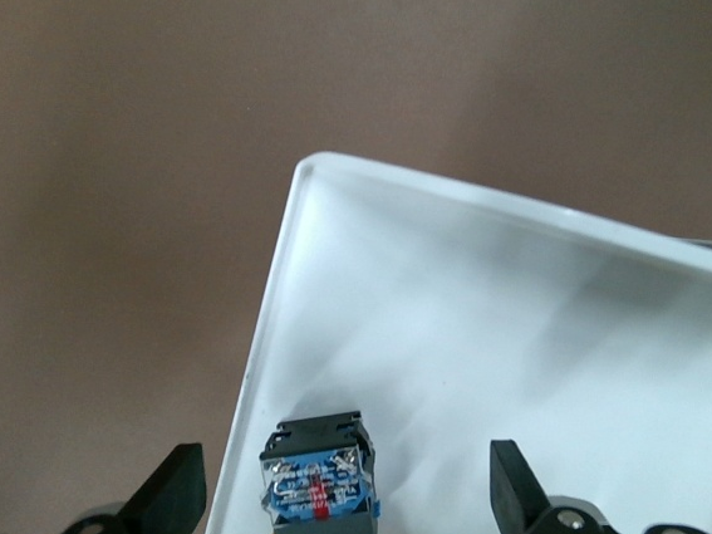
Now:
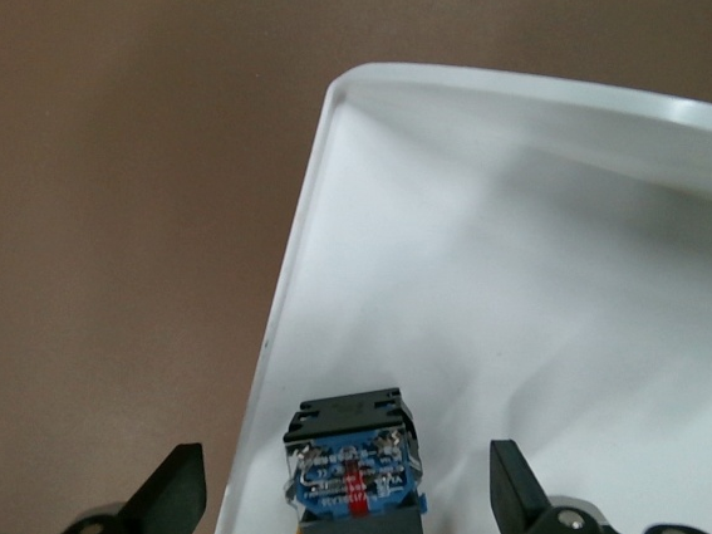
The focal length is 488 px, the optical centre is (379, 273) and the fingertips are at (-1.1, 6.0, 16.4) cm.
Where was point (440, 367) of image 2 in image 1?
[395, 394]
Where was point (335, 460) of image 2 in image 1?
[301, 474]
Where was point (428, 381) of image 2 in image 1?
[385, 405]
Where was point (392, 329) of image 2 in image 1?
[354, 363]
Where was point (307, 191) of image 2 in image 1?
[280, 248]
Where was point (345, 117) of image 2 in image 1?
[314, 187]
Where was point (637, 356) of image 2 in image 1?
[563, 383]
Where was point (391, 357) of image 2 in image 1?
[353, 386]
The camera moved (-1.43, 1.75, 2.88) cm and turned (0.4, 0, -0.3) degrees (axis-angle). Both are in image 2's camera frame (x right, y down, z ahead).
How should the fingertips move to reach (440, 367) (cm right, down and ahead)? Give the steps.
Same point in image 1: (395, 394)
Lens distortion: small
Without the rotation = (395, 394) rotated by (-0.4, 0, 0.3) degrees = (394, 398)
Disparity in x = 394 - 440 = -46 px
Pixels from centre = 394 - 379 = 15 px
Depth = (focal length · move right - pixels from centre · move ahead) / disparity = (488 · (-1.43) - 15 · 2.88) / (-46) = (-697.84 - 43.2) / (-46) = -741.04 / (-46) = 16.1 cm
Right of the camera = (x - centre x) · depth / focal length = (440 - 379) · 16.1 / 488 = 2.0 cm
Down from the camera = (y - centre y) · depth / focal length = (367 - 273) · 16.1 / 488 = 3.1 cm
Offset = (right, down, depth) - fingertips = (2.0, 3.1, 16.1) - (-1.1, 6.0, 16.4) = (3.1, -2.9, -0.3) cm
Between the fingers? no
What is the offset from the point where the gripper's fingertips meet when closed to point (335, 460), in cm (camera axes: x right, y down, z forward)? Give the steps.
Same point in image 1: (301, 474)
Lens distortion: small
Without the rotation = (301, 474) rotated by (-0.4, 0, 0.3) degrees = (300, 478)
Disparity in x = 300 - 335 = -35 px
Pixels from centre = 300 - 379 = -79 px
Depth = (focal length · move right - pixels from centre · move ahead) / disparity = (488 · (-1.43) - (-79) · 2.88) / (-35) = (-697.84 - (-227.52)) / (-35) = -470.32 / (-35) = 13.4 cm
Right of the camera = (x - centre x) · depth / focal length = (335 - 379) · 13.4 / 488 = -1.2 cm
Down from the camera = (y - centre y) · depth / focal length = (460 - 273) · 13.4 / 488 = 5.1 cm
Offset = (right, down, depth) - fingertips = (-1.2, 5.1, 13.4) - (-1.1, 6.0, 16.4) = (-0.1, -0.9, -3.0) cm
Between the fingers? maybe
